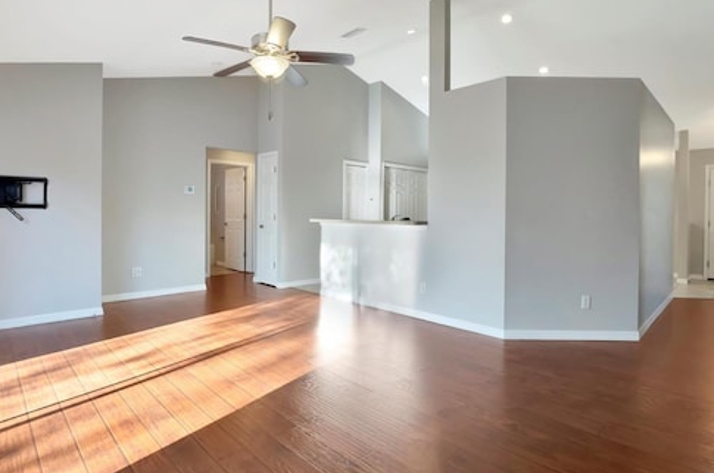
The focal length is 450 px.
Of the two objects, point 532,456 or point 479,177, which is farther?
point 479,177

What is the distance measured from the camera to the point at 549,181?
4.30m

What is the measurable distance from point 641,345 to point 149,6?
5129 millimetres

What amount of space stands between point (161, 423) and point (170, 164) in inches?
173

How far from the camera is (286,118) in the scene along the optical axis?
6698 mm

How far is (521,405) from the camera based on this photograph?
286cm

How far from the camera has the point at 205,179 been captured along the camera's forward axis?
6.41 metres

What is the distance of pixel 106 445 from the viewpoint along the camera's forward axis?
2243mm

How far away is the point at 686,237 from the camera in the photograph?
8.06 m

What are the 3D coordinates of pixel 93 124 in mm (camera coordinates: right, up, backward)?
(-2838, 1205, -4645)

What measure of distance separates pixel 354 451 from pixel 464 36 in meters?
5.25

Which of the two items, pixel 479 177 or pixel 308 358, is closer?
pixel 308 358

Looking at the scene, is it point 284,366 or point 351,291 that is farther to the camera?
point 351,291

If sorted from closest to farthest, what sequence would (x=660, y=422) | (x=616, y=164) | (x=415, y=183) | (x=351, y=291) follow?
(x=660, y=422), (x=616, y=164), (x=351, y=291), (x=415, y=183)

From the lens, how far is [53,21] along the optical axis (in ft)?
11.0

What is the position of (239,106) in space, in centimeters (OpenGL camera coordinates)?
(-183, 200, -677)

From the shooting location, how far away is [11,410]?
8.53 ft

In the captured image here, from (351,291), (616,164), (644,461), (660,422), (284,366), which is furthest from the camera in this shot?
(351,291)

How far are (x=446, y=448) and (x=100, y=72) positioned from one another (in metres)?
4.88

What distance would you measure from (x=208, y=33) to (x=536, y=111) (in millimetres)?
3238

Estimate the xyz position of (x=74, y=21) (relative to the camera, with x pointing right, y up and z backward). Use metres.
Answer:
(-2.26, 1.72, -3.43)

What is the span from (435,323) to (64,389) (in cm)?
339

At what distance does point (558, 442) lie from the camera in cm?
241
